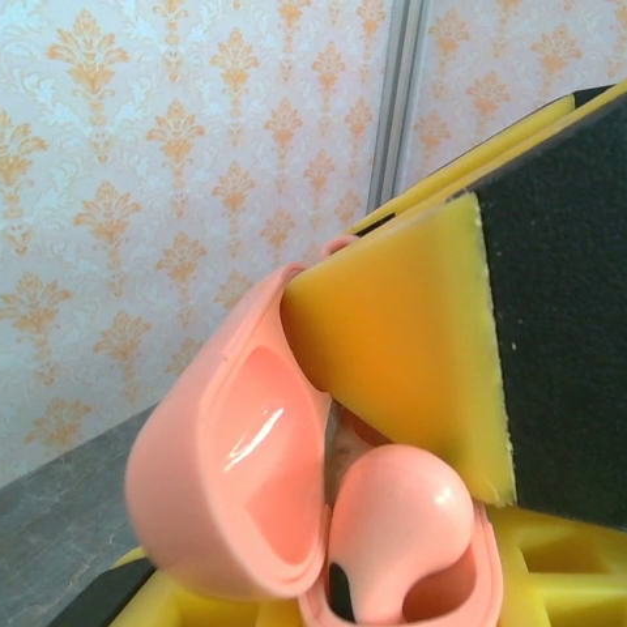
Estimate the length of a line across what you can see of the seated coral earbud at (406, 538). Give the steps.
Real span ~ 1.6 cm
Opposite edges: (331, 525), (467, 549)
Span in the image = sqrt((467 - 331)**2 + (549 - 525)**2) = 138 px
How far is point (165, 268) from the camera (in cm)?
50.9
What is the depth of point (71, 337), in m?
0.450
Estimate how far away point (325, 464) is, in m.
0.068
